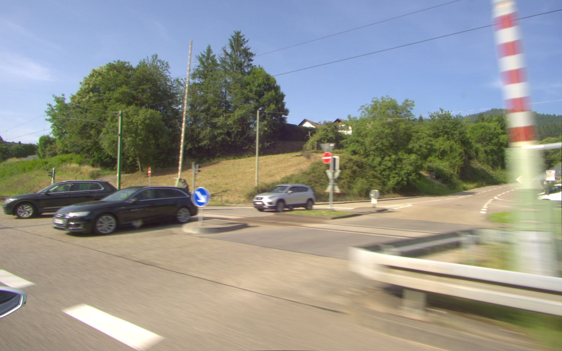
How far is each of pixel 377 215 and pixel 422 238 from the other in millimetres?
7880

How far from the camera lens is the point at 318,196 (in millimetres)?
30525

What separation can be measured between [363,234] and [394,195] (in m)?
34.4

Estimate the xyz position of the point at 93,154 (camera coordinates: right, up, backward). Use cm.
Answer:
(-2934, 399, -4479)

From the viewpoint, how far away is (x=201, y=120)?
45398mm

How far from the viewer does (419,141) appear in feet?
135

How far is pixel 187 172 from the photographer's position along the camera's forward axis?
3710cm

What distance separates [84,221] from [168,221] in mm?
3370

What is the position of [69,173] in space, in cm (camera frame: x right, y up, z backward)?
(-3046, 99, -4125)

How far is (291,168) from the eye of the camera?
34069mm

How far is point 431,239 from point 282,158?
32058 millimetres

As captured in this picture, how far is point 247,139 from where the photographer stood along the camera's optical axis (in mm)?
46765

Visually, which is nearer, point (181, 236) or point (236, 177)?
point (181, 236)

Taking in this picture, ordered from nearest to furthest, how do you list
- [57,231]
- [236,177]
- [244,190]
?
[57,231]
[244,190]
[236,177]

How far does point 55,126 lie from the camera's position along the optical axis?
1772 inches

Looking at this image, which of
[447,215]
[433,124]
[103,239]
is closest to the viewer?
[103,239]

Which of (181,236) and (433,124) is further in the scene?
(433,124)

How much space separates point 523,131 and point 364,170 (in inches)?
1431

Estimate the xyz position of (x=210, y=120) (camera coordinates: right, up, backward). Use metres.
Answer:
(-11.26, 9.17, -45.77)

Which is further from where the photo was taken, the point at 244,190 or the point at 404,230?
the point at 244,190

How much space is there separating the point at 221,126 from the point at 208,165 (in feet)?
31.4

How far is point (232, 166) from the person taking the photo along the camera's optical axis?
37567 millimetres

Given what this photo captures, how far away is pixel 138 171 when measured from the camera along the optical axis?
130 ft
